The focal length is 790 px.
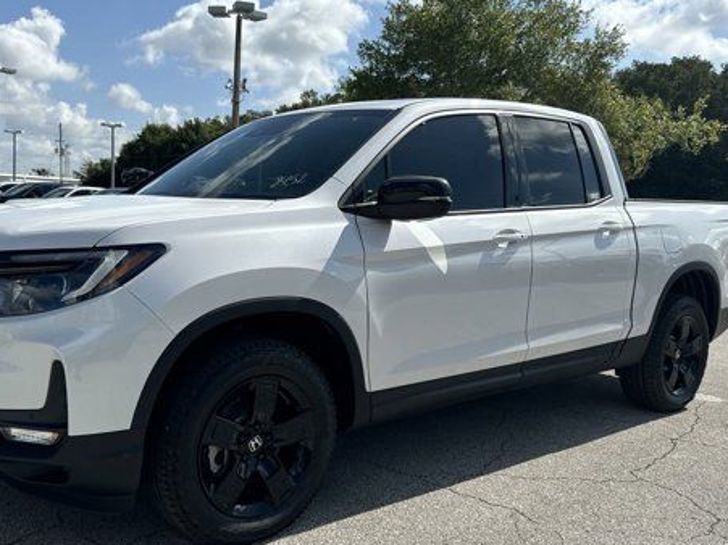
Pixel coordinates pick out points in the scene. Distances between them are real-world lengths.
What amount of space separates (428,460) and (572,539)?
103cm

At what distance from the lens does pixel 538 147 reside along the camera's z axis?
14.6 ft

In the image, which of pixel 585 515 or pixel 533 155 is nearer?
pixel 585 515

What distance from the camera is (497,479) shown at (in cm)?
399

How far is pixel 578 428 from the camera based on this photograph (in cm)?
496

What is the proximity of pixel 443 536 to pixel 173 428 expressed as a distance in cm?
126

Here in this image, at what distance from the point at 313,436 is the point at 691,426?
301 cm

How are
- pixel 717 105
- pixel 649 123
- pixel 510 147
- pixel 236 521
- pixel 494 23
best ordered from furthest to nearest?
pixel 717 105
pixel 649 123
pixel 494 23
pixel 510 147
pixel 236 521

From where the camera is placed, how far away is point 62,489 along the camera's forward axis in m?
2.67

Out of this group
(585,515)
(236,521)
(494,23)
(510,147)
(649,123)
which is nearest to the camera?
(236,521)

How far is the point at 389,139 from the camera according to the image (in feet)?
11.9

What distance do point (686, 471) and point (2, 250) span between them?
3.54 meters

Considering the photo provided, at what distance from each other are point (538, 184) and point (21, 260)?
2.75 meters

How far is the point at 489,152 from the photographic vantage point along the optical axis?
13.5 feet

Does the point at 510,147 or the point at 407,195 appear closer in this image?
the point at 407,195

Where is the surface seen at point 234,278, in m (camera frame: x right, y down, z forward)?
(-0.48, 0.02, 2.90)

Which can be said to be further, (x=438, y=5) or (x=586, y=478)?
(x=438, y=5)

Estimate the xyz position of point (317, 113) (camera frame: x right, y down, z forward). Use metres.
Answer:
(-0.25, -0.83, 4.12)

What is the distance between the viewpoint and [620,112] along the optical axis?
28.0 metres

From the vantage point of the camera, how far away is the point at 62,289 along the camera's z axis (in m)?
2.62

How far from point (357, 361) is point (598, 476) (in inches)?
63.2

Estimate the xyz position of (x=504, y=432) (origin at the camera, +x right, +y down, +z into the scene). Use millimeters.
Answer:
(835, 960, 4764)

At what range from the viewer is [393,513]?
138 inches
